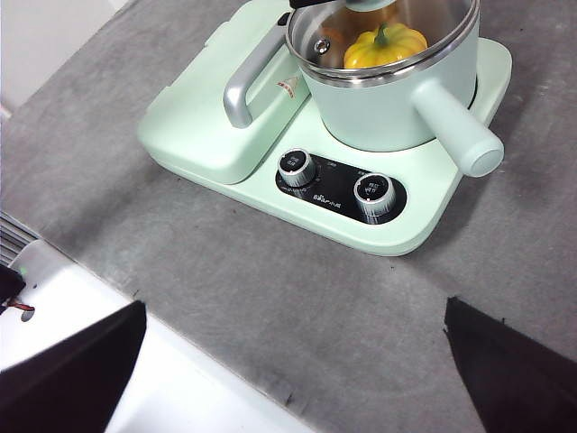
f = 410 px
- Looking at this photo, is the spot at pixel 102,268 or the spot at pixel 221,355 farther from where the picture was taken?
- The spot at pixel 102,268.
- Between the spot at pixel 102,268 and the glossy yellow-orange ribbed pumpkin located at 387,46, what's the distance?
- 40.6 centimetres.
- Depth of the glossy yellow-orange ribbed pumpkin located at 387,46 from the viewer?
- 37.7 centimetres.
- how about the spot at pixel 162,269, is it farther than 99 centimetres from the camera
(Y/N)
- N.
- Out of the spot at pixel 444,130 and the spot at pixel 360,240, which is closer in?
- The spot at pixel 444,130.
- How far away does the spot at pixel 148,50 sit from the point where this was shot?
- 73.9 centimetres.
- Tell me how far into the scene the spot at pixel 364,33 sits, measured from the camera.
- 40.1 centimetres.
